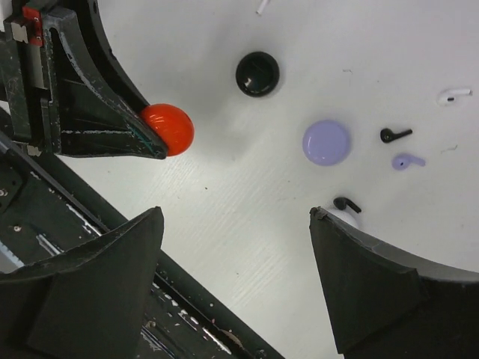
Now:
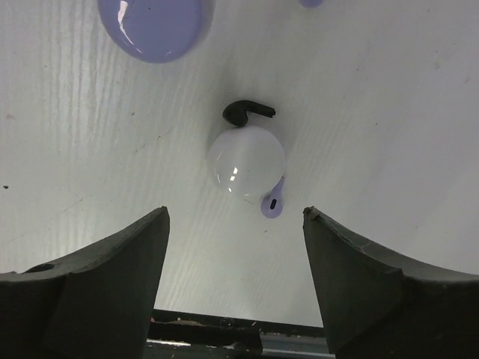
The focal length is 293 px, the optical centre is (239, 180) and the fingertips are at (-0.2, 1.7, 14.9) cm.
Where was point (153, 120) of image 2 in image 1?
[297, 188]
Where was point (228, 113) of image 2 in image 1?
[337, 200]
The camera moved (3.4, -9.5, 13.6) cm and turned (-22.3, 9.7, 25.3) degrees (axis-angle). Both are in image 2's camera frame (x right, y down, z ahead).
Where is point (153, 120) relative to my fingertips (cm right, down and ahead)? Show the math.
Match in image 1: (297, 188)
Lens distortion: small
Corrected for the turn = (297, 188) rotated by (22.3, -9.7, -25.3) degrees = (222, 57)
Parallax in x = 222 − 153 = 69 px
Pixels from centre = 222 − 239 = -17 px
Depth = (focal length × move right − pixels from centre × move ahead) / parallax = (293 × 3.4 − (-17) × 13.6) / 69 = (996.2 − (-231.2)) / 69 = 1227.4 / 69 = 17.8 cm
Right of the camera = (x − centre x) × depth / focal length = (153 − 239) × 17.8 / 293 = -5.2 cm
Down from the camera = (y − centre y) × depth / focal length = (120 − 180) × 17.8 / 293 = -3.6 cm
From the fingertips = (right, down, depth) − fingertips = (-5.2, -3.6, 17.8) − (-0.2, 1.7, 14.9) = (-5.0, -5.3, 2.9) cm
Would the fingertips close on that exact spot? no
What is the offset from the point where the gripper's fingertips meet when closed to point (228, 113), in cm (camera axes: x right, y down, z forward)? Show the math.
Match in image 1: (337, 200)
Lens distortion: small
Corrected for the turn = (337, 200) rotated by (22.3, -9.7, -25.3) degrees = (264, 52)
Parallax in y = 52 − 113 = -61 px
Pixels from centre = 52 − 180 = -128 px
Depth = (focal length × move down − pixels from centre × move ahead) / parallax = (293 × (-9.5) − (-128) × 13.6) / (-61) = (-2783.5 − (-1740.8)) / (-61) = -1042.7 / (-61) = 17.1 cm
Right of the camera = (x − centre x) × depth / focal length = (228 − 239) × 17.1 / 293 = -0.6 cm
Down from the camera = (y − centre y) × depth / focal length = (113 − 180) × 17.1 / 293 = -3.9 cm
From the fingertips = (right, down, depth) − fingertips = (-0.6, -3.9, 17.1) − (-0.2, 1.7, 14.9) = (-0.4, -5.6, 2.2) cm
Would the fingertips close on that exact spot? no
